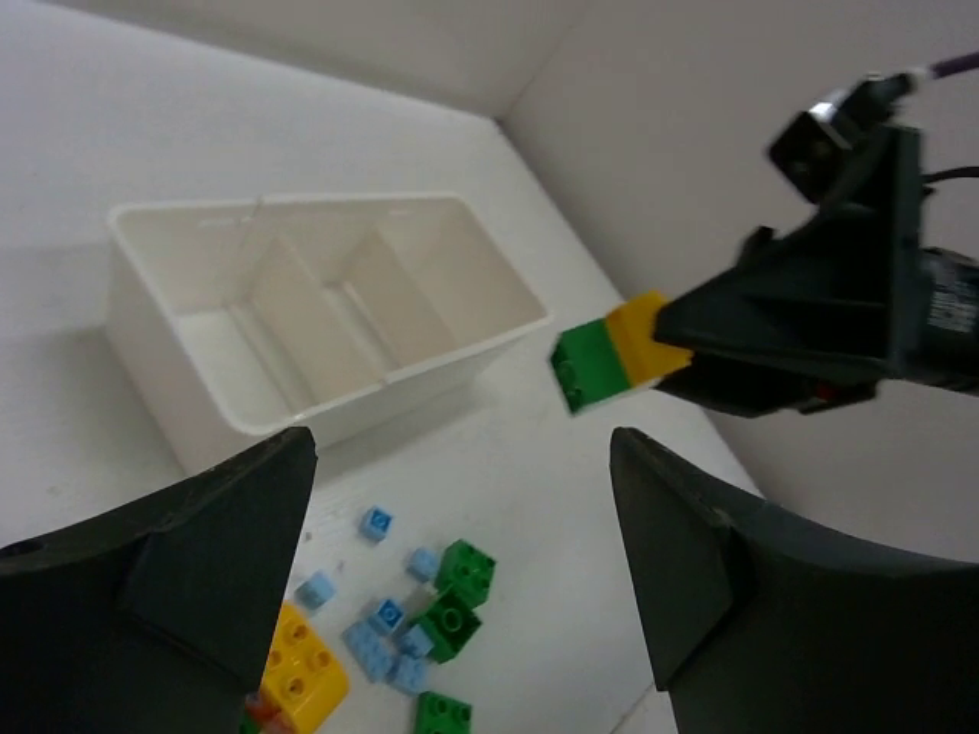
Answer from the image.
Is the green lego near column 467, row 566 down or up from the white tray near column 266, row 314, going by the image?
Down
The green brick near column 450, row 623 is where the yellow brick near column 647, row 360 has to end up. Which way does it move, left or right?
Left
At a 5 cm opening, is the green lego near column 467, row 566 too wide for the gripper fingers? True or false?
False
